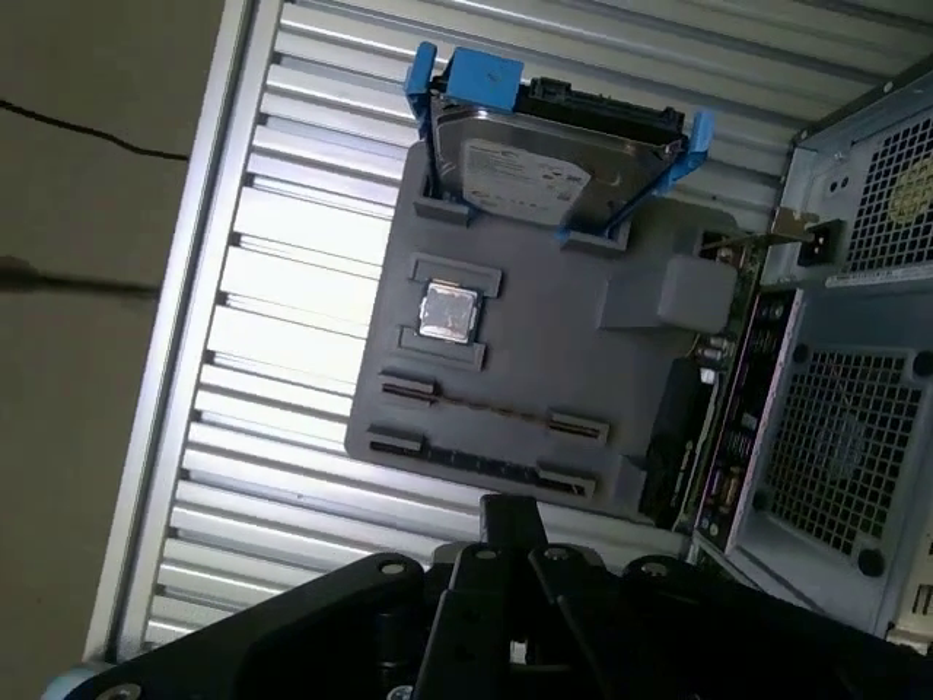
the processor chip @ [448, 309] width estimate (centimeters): 3.5
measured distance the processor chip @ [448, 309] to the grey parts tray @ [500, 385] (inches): 2.3
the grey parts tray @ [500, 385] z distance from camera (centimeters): 36.7
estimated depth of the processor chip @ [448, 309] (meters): 0.354
